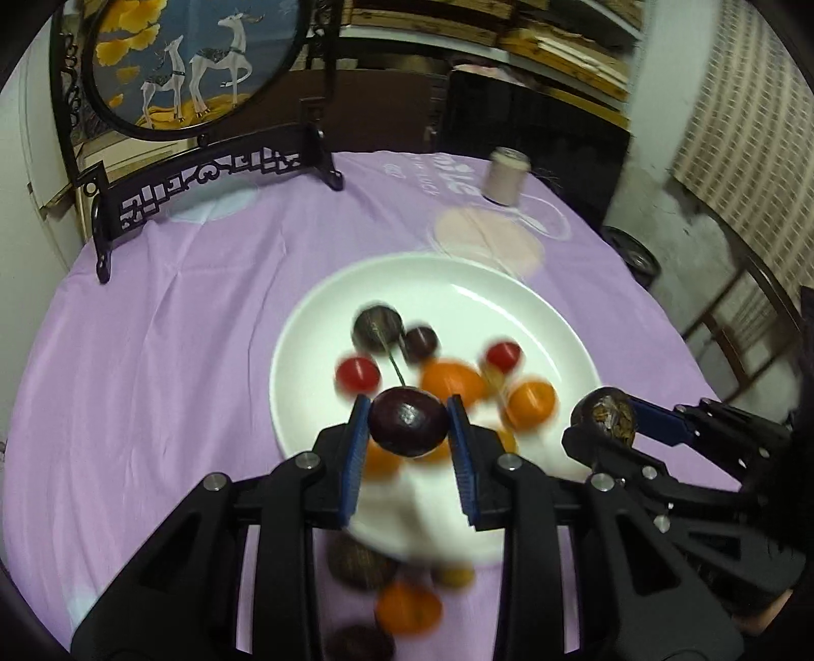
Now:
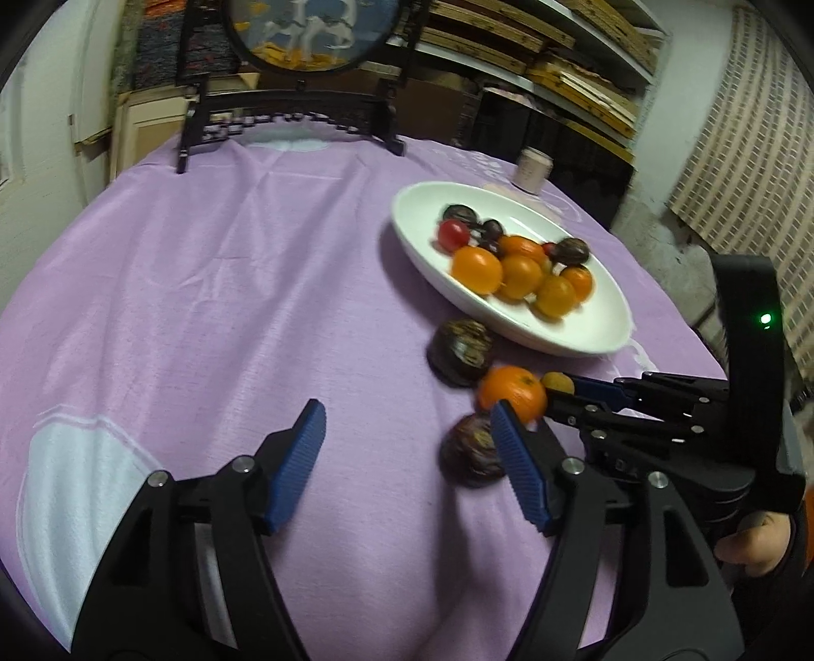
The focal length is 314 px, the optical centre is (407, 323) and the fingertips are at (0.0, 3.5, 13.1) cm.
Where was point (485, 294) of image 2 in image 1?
[394, 472]
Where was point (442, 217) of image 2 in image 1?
[353, 331]
